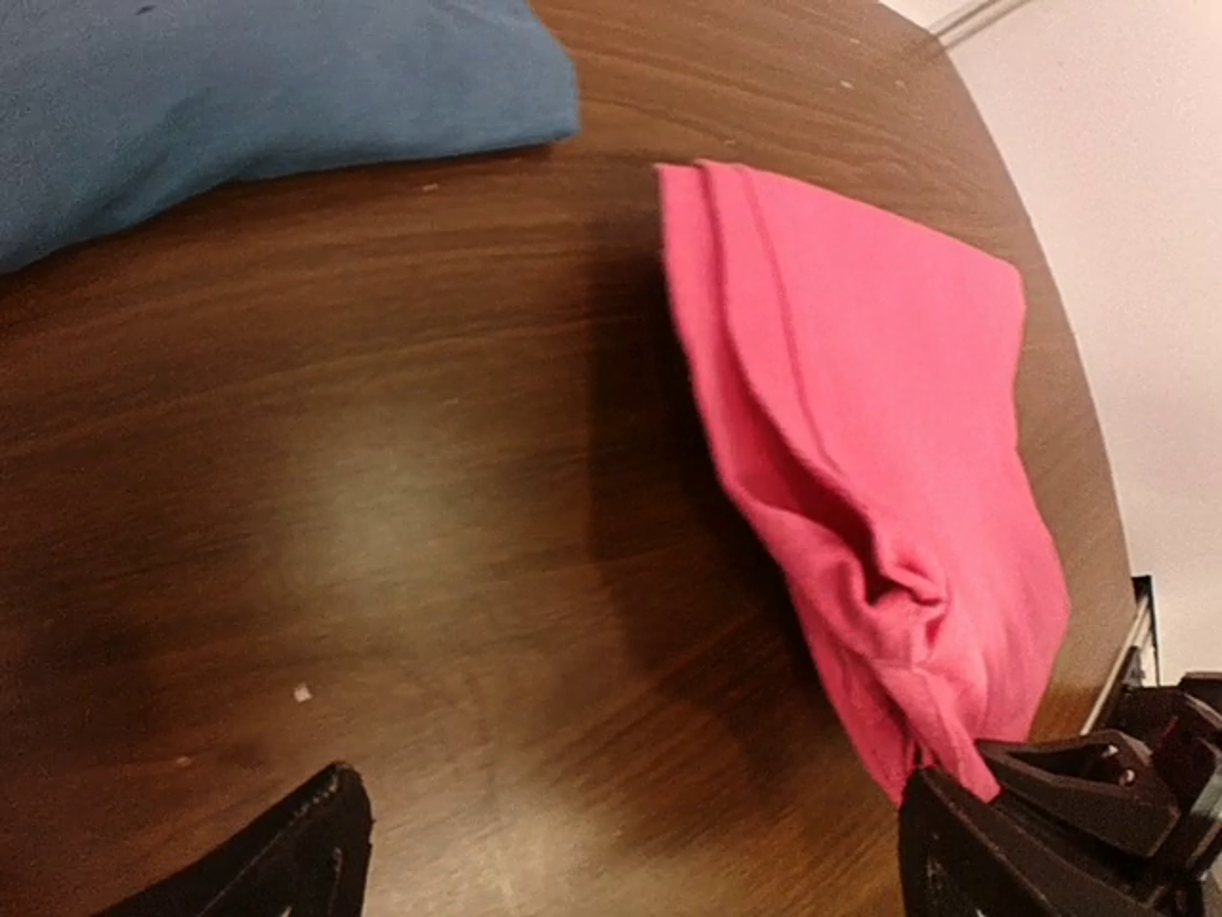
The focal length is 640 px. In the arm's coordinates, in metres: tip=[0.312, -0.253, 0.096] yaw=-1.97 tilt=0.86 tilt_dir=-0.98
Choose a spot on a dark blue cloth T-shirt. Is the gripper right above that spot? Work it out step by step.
Dark blue cloth T-shirt: at (230, 86)
Spot straight below the gripper: (458, 733)
Gap right in the image ≈ -0.096 m
Gap up in the image ≈ 0.164 m
Image right, in the arm's axes = (cos(yaw), sin(yaw)) = (cos(-1.97), sin(-1.97)) = (-0.389, -0.921)
Image up, in the arm's axes = (-sin(yaw), cos(yaw)) = (0.921, -0.389)
Move = gap right * image right + gap up * image up = -0.096 * (-0.389, -0.921) + 0.164 * (0.921, -0.389) = (0.188, 0.025) m
Target = tip + move = (0.312, -0.253) + (0.188, 0.025) = (0.500, -0.228) m
Distance to move = sqrt(0.188^2 + 0.025^2) = 0.190 m
Lined up (within 0.02 m)? 0.190 >= 0.02, so no
